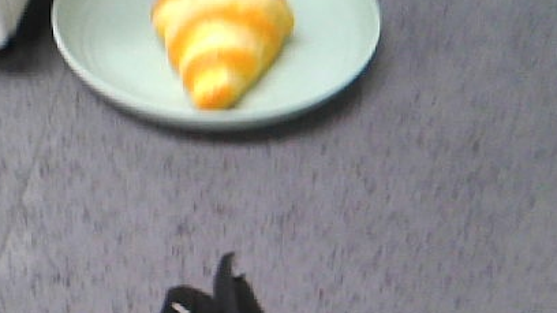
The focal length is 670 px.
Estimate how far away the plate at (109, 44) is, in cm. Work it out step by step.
Actual span ≈ 19.0 cm
Opposite edges: (53, 25), (378, 25)
Span in the image = 378 − 53 = 325 px
Distance = focal length × actual span / span in the image = 670 × 19.0 / 325 = 39.2 cm
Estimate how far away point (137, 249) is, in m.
0.321
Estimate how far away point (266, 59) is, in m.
0.386
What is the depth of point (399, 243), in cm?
32.4
